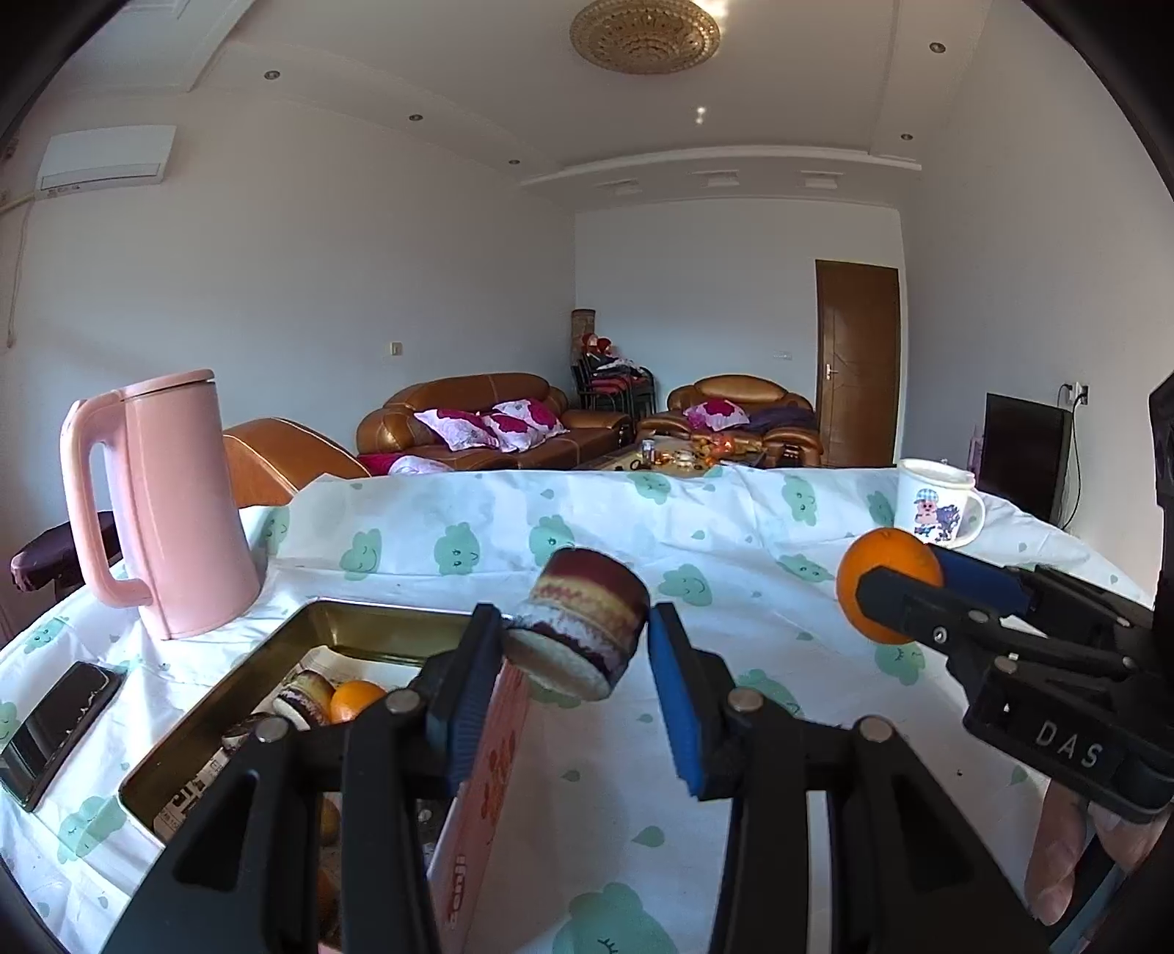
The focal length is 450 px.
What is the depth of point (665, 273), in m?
4.20
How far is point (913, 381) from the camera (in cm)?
327.0
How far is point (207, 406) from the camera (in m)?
0.28
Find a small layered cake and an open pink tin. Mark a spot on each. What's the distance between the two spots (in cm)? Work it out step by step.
Small layered cake: at (580, 624), depth: about 10.5 cm
Open pink tin: at (353, 646), depth: about 27.1 cm
Offset in the image plane: about 16.9 cm
Depth offset = 27.1 - 10.5 = 16.6 cm
Straight-line distance = sqrt(offset in the image plane^2 + depth offset^2) = sqrt(16.9^2 + 16.6^2) = 23.7 cm
